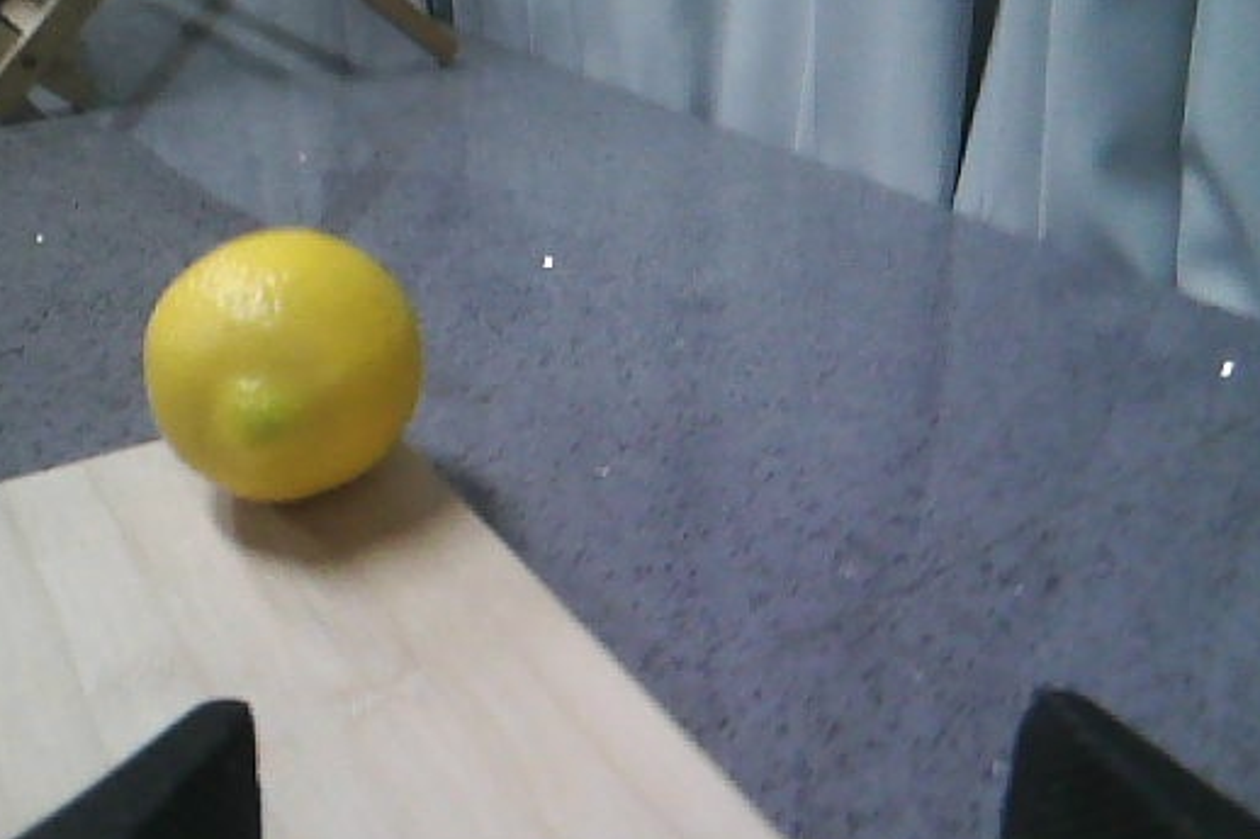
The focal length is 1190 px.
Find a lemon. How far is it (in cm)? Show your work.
Location: (280, 346)
Edges: (159, 426), (407, 302)
Size in the image = √((407 - 159)² + (426 - 302)²) = 277 px
Physical size ≈ 6.5 cm
Distance = focal length · physical size / size in the image = 1190 · 6.5 / 277 = 27.9 cm
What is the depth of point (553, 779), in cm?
22.7
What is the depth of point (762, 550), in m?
0.33
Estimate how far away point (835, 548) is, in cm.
33.0
